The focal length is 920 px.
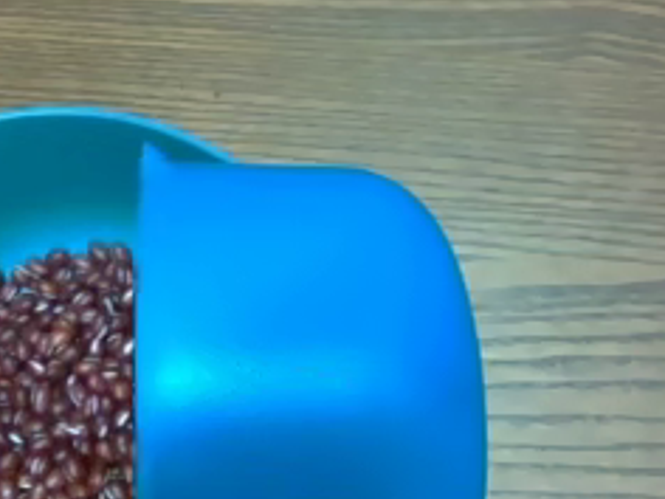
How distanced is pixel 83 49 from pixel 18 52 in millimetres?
26

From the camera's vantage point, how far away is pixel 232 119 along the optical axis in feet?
1.139

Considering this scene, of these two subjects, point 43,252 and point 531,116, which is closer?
point 43,252

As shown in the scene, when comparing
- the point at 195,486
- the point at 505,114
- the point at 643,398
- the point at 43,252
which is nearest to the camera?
the point at 195,486

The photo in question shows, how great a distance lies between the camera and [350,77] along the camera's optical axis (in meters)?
0.355

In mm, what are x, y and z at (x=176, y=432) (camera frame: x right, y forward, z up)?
(-16, 94, -19)

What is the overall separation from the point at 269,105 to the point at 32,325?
0.427ft

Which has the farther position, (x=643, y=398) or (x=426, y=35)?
(x=426, y=35)

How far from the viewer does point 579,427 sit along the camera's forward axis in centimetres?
32.2

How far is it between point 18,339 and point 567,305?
18.8cm

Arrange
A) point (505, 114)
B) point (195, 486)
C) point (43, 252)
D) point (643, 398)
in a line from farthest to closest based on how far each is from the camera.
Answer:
point (505, 114) → point (643, 398) → point (43, 252) → point (195, 486)

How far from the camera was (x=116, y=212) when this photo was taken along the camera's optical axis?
0.275 m

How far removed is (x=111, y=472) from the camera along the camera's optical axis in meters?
0.249

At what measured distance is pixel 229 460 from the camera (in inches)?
3.73

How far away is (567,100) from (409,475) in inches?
10.99

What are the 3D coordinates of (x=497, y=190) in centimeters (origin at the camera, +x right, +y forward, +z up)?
(5.7, 34.5, 2.1)

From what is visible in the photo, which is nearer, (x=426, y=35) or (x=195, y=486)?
(x=195, y=486)

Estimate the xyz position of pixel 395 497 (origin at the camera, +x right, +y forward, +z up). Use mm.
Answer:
(6, 99, -27)

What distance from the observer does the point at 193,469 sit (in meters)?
0.094

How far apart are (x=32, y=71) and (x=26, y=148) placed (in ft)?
0.386

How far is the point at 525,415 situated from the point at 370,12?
0.161 metres

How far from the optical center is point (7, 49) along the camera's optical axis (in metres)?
0.350

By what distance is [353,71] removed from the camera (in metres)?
0.355
